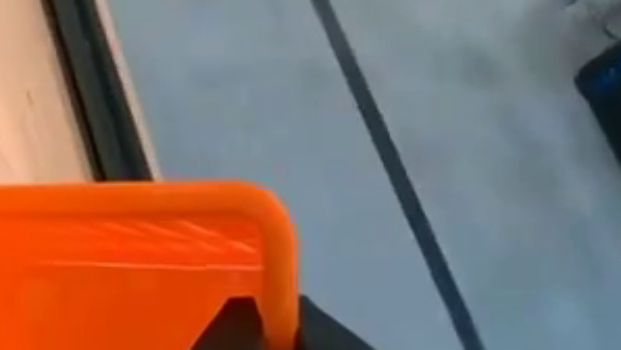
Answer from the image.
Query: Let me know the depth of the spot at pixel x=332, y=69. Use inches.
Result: 76.8
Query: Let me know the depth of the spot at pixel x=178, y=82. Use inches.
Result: 62.5
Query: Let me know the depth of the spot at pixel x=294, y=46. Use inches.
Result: 74.9
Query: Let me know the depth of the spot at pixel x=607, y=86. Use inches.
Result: 107.9
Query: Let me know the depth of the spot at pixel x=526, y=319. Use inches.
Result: 77.7
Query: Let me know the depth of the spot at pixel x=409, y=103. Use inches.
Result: 82.6
